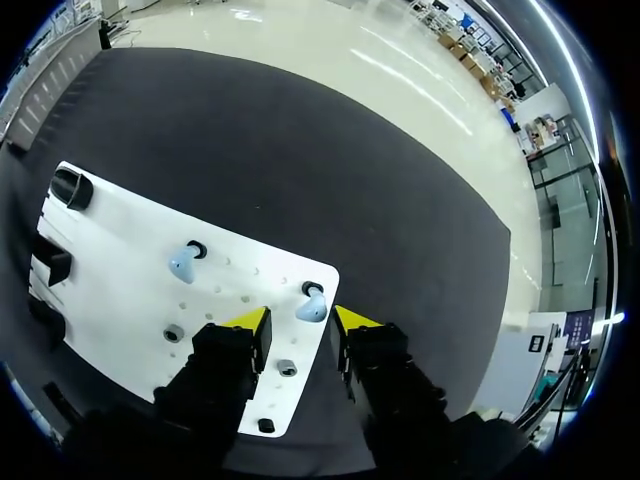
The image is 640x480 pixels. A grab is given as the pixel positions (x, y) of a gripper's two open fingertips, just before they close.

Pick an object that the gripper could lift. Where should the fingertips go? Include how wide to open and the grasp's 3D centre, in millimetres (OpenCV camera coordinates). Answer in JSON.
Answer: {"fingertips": [[272, 301], [327, 303]], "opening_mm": 37, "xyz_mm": [-5, 45, 133]}

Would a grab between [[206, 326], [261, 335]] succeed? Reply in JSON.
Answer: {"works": false, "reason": "misses"}

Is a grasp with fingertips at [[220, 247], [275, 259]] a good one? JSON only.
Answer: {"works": false, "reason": "misses"}

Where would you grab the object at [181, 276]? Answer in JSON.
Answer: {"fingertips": [[169, 253], [219, 266]]}

